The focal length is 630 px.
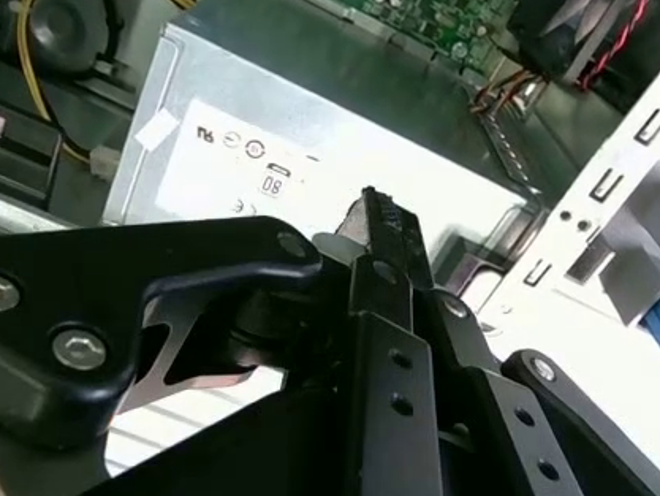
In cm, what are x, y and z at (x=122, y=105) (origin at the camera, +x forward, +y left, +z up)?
(36.4, 11.9, 8.2)

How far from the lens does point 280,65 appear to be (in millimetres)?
211

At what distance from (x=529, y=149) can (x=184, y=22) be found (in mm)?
151

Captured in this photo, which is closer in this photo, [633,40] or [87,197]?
[633,40]

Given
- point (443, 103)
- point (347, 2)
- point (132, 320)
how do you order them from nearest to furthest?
point (132, 320) → point (443, 103) → point (347, 2)

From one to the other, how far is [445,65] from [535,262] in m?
0.165

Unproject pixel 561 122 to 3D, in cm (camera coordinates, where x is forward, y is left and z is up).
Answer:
(26.4, -9.7, 5.2)

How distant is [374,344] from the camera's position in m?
0.092

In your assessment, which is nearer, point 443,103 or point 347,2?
point 443,103

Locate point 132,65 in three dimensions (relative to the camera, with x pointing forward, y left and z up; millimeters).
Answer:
(354, 111, 102)

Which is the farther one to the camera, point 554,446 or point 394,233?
point 394,233

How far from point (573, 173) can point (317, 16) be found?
0.157 m

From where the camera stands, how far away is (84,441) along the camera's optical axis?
74mm

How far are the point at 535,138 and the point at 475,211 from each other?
3.09 inches

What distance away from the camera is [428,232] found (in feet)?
0.741

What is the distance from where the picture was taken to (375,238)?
5.43 inches

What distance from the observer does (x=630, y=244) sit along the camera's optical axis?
1.293 feet

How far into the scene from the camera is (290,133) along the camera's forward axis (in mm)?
211

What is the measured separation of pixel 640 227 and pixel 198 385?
35.9 centimetres

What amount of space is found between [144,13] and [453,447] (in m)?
0.316

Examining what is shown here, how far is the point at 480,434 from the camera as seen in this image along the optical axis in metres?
0.091

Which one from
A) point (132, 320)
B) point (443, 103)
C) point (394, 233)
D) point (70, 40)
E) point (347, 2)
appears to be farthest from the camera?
point (70, 40)

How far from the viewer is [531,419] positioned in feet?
0.303
